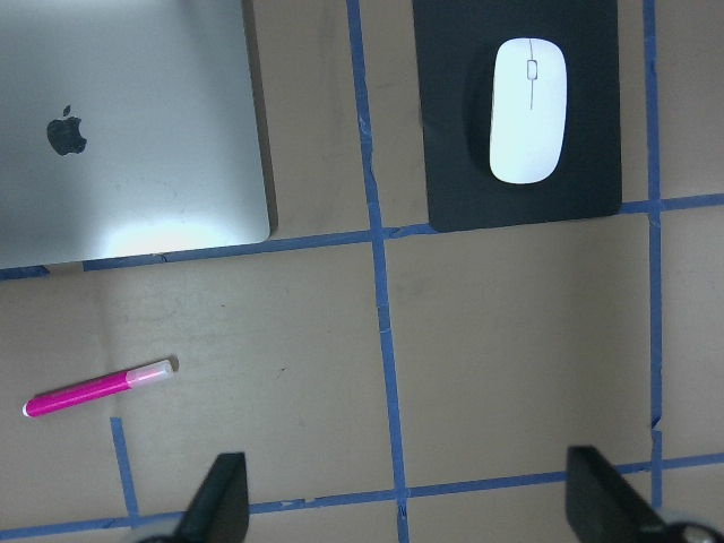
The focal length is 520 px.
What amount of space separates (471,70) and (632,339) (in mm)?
274

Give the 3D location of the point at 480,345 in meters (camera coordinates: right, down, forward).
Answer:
(0.098, 0.069, 0.462)

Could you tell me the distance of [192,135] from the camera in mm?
420

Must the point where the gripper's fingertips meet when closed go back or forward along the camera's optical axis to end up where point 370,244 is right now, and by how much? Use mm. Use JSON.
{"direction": "forward", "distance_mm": 286}

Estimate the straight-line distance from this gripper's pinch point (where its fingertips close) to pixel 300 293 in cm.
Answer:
30.1

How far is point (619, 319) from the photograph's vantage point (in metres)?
0.462

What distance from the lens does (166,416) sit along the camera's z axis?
46.4 centimetres

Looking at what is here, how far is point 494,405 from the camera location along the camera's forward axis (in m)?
0.471

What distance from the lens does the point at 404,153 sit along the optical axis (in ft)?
1.427

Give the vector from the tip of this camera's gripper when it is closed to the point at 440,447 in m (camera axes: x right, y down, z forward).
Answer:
(0.054, 0.103, 0.316)

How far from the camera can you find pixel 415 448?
1.559ft

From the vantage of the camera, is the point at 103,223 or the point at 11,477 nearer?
the point at 103,223

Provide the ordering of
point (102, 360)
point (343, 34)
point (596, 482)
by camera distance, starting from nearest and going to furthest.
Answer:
1. point (596, 482)
2. point (343, 34)
3. point (102, 360)

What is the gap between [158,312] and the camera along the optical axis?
449 millimetres

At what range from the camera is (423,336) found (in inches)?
18.08

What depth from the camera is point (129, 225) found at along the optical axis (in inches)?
16.87

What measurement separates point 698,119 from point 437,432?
0.350 metres

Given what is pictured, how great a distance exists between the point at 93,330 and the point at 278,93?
25.7 centimetres

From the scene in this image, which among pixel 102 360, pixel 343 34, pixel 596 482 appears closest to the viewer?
pixel 596 482

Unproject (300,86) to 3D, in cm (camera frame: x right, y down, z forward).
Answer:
(-5.6, -14.7, 42.4)

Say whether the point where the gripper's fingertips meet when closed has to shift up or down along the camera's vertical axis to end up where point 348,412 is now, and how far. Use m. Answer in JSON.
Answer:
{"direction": "down", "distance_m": 0.069}

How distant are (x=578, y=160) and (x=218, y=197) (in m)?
0.301

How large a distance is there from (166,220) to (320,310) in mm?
148

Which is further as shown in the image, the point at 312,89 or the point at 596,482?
the point at 312,89

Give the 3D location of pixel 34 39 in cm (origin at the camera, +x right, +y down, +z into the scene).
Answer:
(-26.0, -17.8, 40.4)

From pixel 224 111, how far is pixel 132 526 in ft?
1.253

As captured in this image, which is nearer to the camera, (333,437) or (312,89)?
(312,89)
